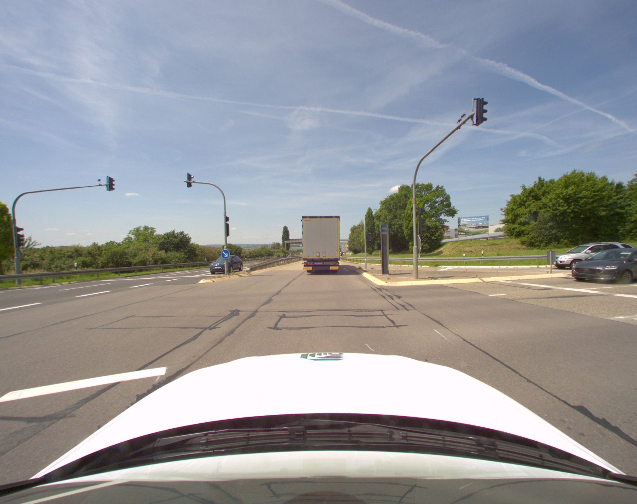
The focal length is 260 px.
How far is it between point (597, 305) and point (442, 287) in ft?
15.4

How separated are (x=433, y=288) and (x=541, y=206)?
3433 centimetres

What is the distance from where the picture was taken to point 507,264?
2200 cm

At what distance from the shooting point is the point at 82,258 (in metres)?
28.2

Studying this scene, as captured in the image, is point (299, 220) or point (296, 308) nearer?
point (296, 308)

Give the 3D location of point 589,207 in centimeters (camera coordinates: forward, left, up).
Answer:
(2921, -2992, 485)

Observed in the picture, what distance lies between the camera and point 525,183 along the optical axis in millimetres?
35088

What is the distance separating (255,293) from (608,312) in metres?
10.2

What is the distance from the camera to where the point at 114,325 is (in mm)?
5671

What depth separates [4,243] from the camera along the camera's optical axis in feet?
61.5

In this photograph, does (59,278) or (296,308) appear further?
(59,278)

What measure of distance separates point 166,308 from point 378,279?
9328mm

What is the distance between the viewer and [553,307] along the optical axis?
22.8ft

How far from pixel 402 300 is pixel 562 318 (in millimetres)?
3726

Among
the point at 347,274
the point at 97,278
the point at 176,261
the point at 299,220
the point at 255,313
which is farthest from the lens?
the point at 176,261

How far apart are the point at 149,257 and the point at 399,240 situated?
40.9 meters

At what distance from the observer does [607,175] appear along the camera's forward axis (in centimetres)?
3230

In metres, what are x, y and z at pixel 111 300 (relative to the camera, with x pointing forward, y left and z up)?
(9.33, 7.31, -1.70)

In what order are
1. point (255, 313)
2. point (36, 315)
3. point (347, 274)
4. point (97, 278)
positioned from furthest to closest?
1. point (97, 278)
2. point (347, 274)
3. point (36, 315)
4. point (255, 313)

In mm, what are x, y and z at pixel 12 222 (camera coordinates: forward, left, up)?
(19490, 22609, 2161)

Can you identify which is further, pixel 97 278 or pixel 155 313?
pixel 97 278

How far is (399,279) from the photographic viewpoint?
13123mm

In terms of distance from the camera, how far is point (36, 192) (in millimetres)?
16727
